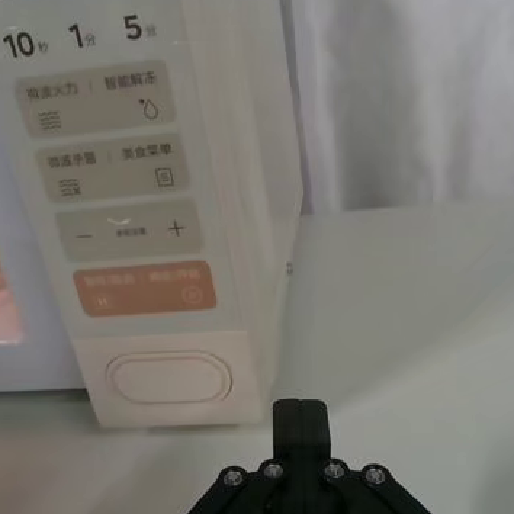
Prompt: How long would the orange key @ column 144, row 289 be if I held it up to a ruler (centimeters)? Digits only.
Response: 5.7

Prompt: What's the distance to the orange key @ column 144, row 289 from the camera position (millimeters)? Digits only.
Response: 234

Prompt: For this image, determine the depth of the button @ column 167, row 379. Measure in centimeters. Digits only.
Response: 25.3

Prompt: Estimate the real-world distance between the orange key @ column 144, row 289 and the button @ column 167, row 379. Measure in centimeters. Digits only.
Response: 4.7

